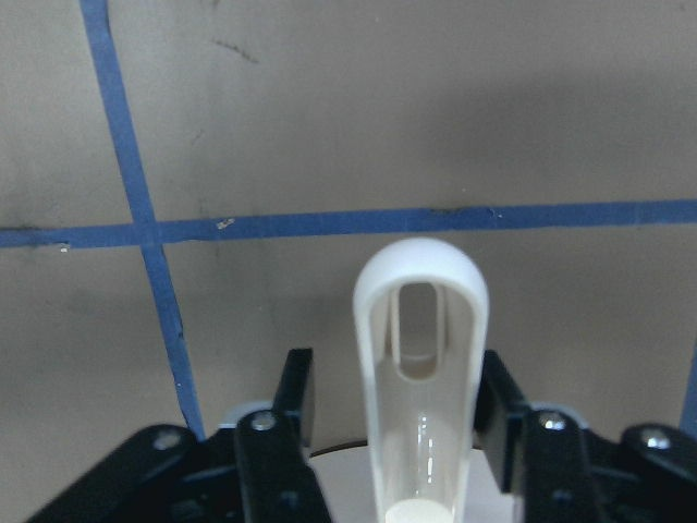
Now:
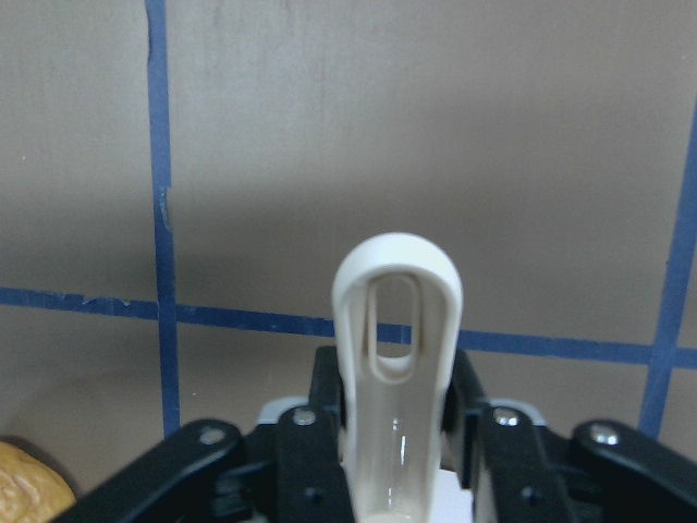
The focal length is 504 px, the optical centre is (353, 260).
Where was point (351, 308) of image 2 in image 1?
moved
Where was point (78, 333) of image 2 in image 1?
out of view
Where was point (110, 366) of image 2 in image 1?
out of view
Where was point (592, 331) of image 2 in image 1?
out of view
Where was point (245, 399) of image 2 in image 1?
out of view
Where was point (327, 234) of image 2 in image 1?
out of view
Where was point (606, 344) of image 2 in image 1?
out of view
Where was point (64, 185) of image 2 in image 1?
out of view
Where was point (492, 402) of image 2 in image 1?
on the gripper
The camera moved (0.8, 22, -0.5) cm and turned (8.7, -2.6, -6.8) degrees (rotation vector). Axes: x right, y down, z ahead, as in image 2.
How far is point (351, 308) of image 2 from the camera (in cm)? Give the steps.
Match in image 1: it moved, so can't triangulate
Depth by eye: about 13.2 cm
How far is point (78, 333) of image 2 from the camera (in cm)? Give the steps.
Match in image 1: out of view, so can't triangulate
Depth by eye: about 28.2 cm
